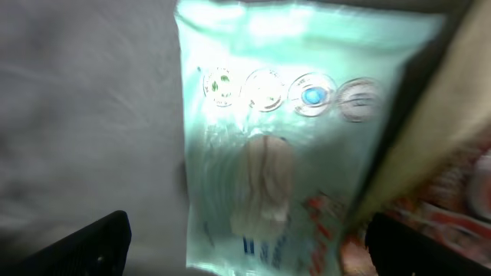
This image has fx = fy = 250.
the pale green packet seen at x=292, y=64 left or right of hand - Right.
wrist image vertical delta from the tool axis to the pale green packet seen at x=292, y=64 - Up by 6 centimetres.
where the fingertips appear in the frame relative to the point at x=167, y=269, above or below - Above.
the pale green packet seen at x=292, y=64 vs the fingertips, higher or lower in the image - Higher.
